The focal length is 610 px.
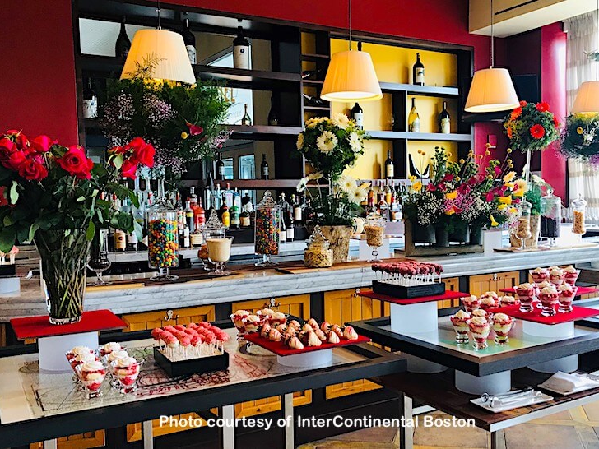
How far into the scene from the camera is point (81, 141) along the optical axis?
17.0 ft

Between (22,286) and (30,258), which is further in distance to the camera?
(30,258)

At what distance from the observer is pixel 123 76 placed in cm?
317

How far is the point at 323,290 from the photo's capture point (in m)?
3.52

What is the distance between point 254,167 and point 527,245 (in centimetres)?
346

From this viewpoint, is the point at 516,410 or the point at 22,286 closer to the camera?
the point at 516,410

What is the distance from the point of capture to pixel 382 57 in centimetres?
706

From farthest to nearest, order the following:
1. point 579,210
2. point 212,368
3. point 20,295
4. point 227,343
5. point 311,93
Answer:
point 311,93, point 579,210, point 20,295, point 227,343, point 212,368

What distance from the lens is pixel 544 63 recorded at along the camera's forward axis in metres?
7.09

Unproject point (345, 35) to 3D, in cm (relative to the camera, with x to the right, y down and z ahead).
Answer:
(50, -202, 649)

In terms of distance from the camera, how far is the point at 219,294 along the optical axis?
317 centimetres

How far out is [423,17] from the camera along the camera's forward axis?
6922 millimetres

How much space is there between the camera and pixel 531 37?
285 inches

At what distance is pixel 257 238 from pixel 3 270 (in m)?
1.39

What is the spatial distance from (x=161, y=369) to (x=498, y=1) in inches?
251

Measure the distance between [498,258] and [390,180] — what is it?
2833 mm

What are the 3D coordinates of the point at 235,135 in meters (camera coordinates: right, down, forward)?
(-0.62, -0.87, 5.95)

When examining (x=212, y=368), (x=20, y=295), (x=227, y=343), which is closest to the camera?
(x=212, y=368)

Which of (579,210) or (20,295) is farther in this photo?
(579,210)

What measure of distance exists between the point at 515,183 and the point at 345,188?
3.88ft

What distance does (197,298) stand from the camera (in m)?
3.12

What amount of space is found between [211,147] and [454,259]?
74.9 inches

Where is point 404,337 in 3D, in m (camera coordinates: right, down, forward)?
(0.41, 0.44, 2.36)
